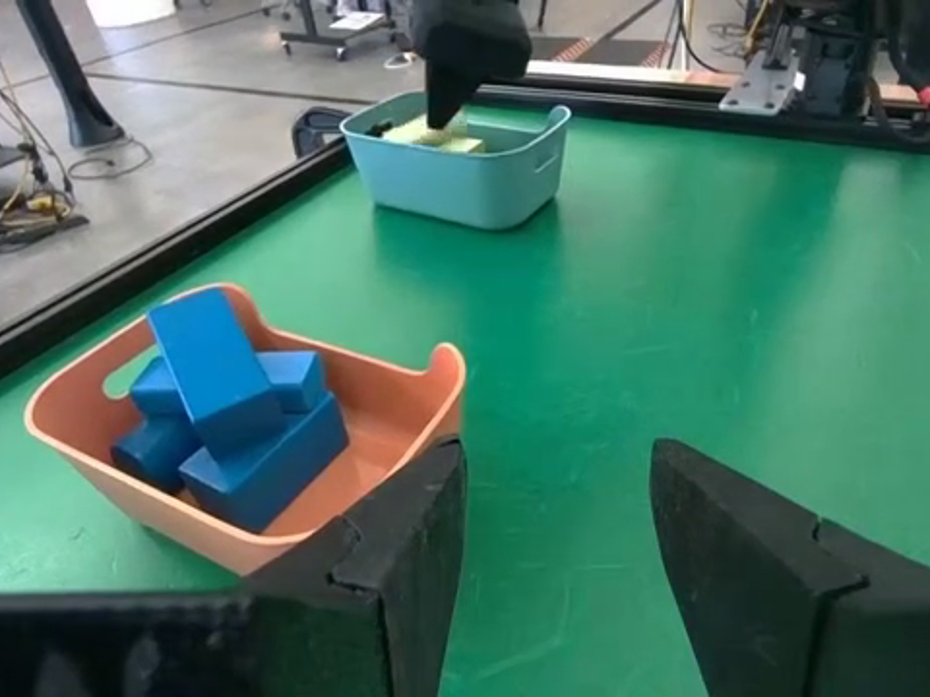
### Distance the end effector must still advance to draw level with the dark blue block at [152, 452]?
Roughly 12.5 cm.

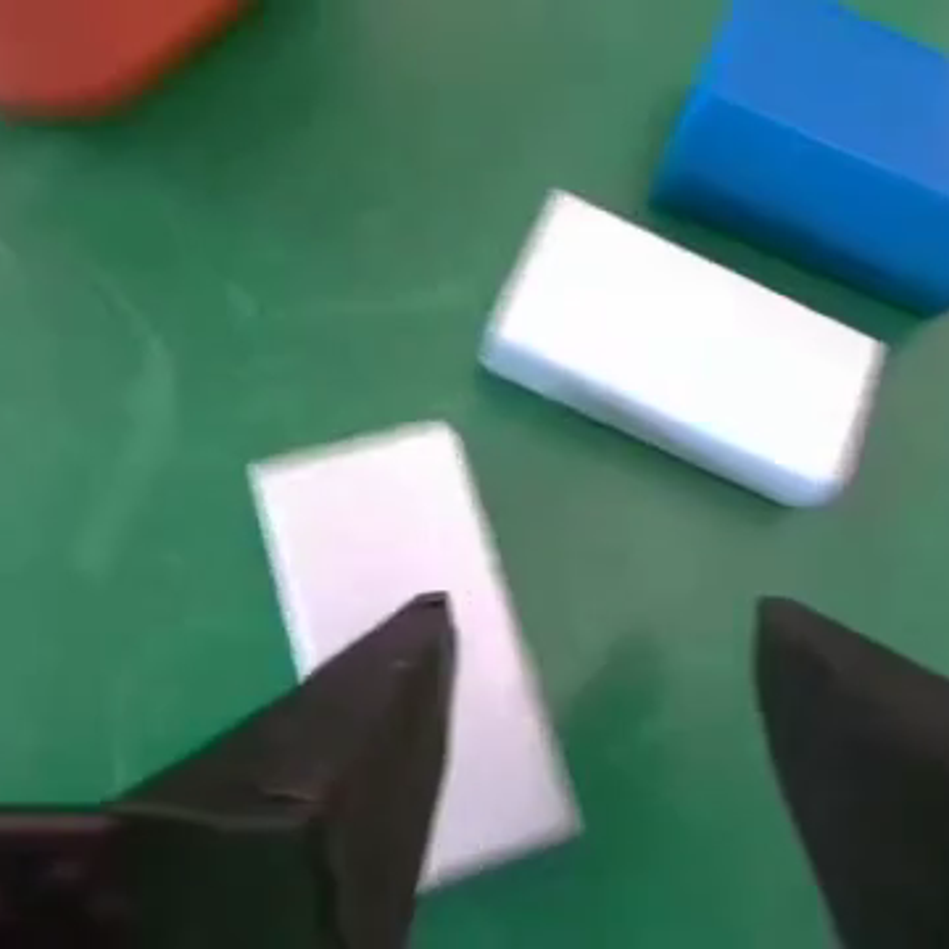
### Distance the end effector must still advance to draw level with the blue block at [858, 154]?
Roughly 4.5 cm.

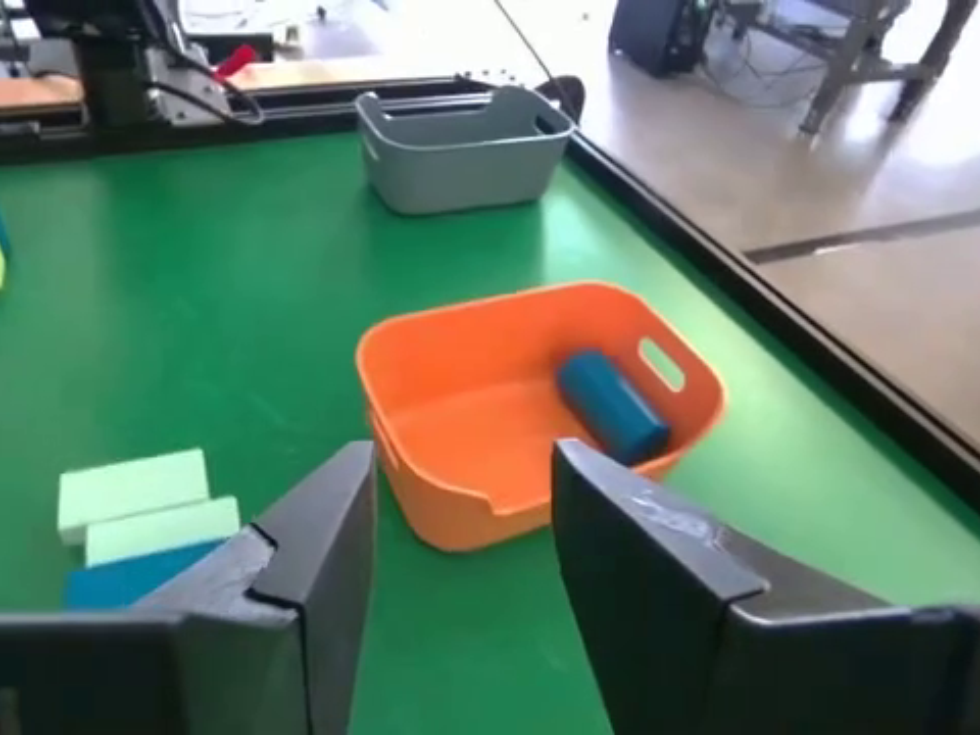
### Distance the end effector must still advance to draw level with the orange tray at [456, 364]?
Roughly 21.9 cm.

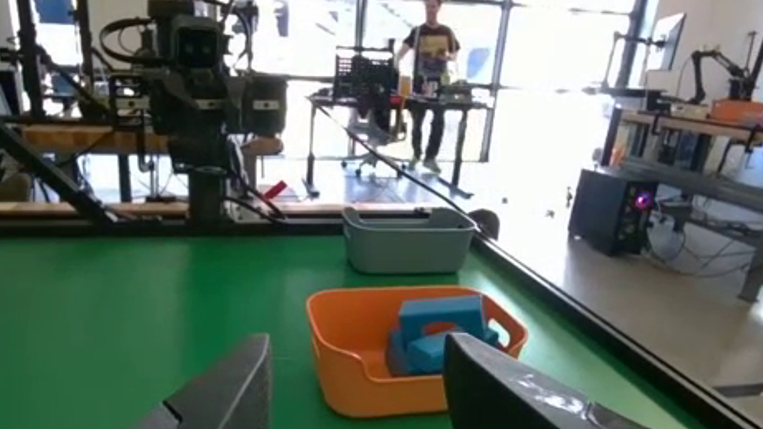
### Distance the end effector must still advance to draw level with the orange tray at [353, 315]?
Roughly 30.4 cm.

